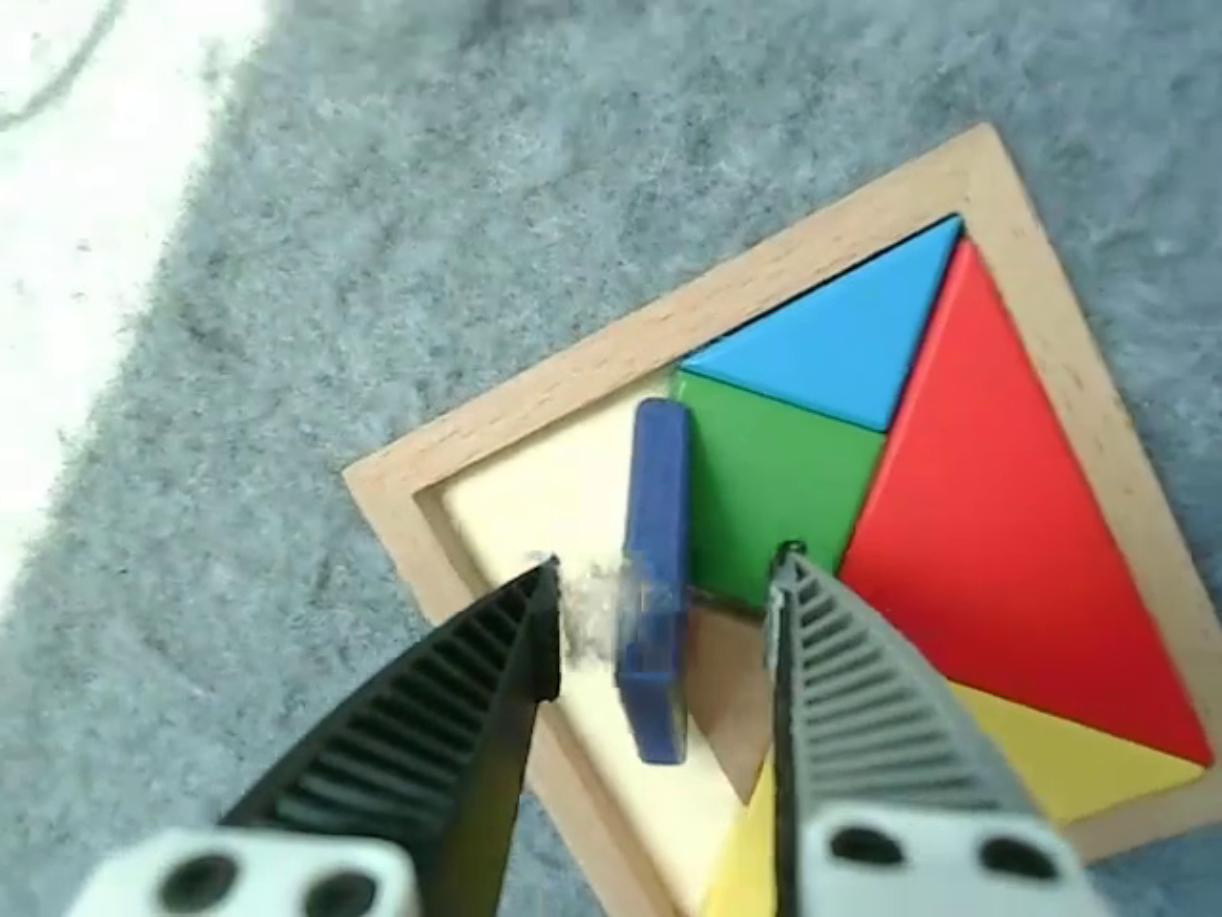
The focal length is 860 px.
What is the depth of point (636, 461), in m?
0.14
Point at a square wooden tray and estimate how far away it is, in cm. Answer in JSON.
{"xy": [575, 373], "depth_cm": 14.3}
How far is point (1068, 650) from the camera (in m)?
0.14
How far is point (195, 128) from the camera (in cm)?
15.2
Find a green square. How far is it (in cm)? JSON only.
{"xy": [774, 488], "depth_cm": 14.2}
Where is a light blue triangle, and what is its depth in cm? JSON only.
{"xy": [841, 337], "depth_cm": 13.5}
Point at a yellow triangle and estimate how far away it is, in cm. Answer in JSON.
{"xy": [1068, 763], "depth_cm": 14.6}
